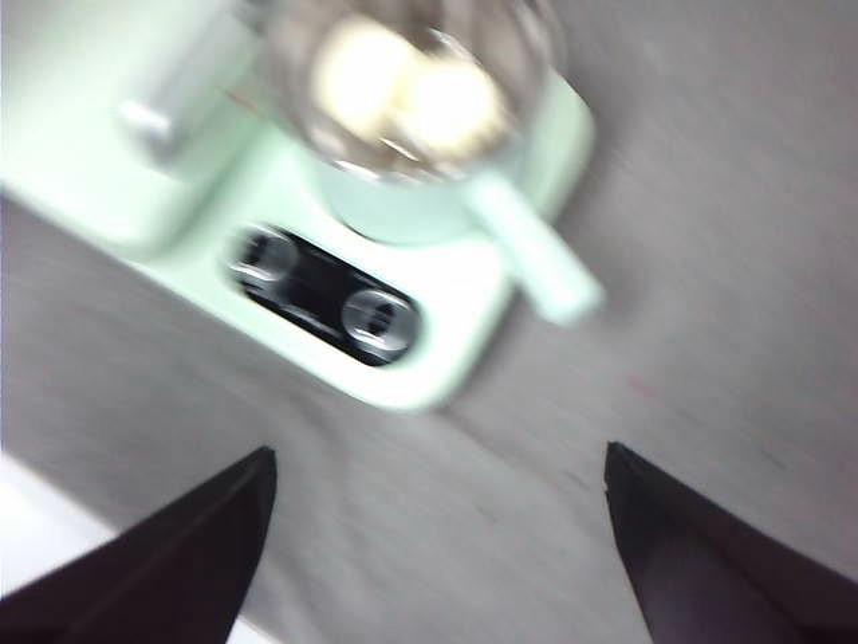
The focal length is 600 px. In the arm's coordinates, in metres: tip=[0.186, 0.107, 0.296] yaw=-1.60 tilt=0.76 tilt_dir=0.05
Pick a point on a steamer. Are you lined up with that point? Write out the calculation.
Steamer: pixel (404, 188)
Where the gripper would land if lowered vertically: (469, 535)
Error right in the picture ~ -0.029 m
Error up in the picture ~ 0.159 m
Picture right, in the arm's axes = (cos(yaw), sin(yaw)) = (cos(-1.60), sin(-1.60)) = (-0.029, -1.000)
Picture up, in the arm's axes = (-sin(yaw), cos(yaw)) = (1.000, -0.029)
Move = error right * picture right + error up * picture up = -0.029 * (-0.029, -1.000) + 0.159 * (1.000, -0.029) = (0.160, 0.024) m
Goal = tip + move = (0.186, 0.107) + (0.160, 0.024) = (0.346, 0.131) m
Length of the move = sqrt(0.160**2 + 0.024**2) = 0.162 m
Lined up (within 0.02 m)? 0.162 >= 0.02, so no
